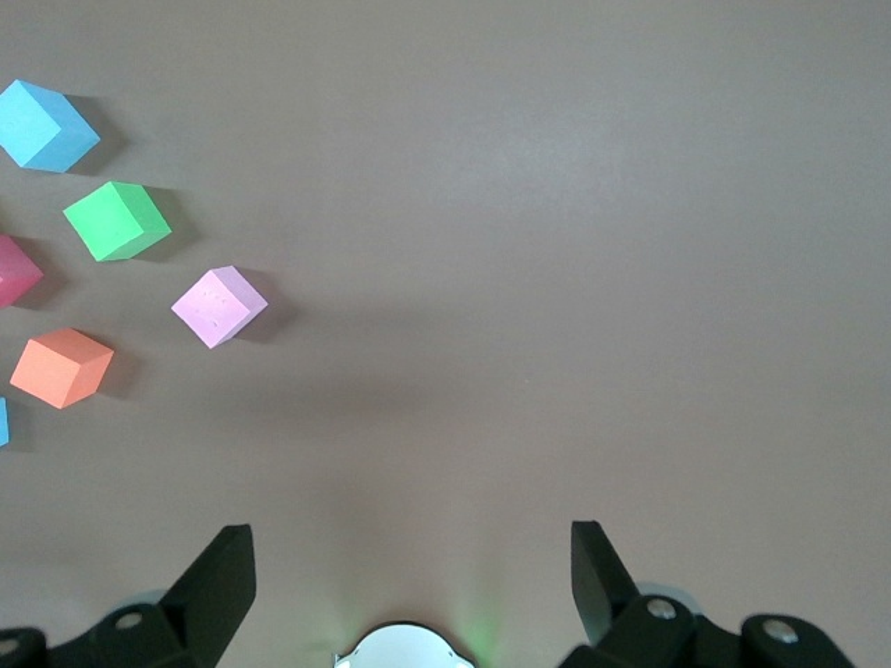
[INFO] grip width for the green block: 7.9 cm.
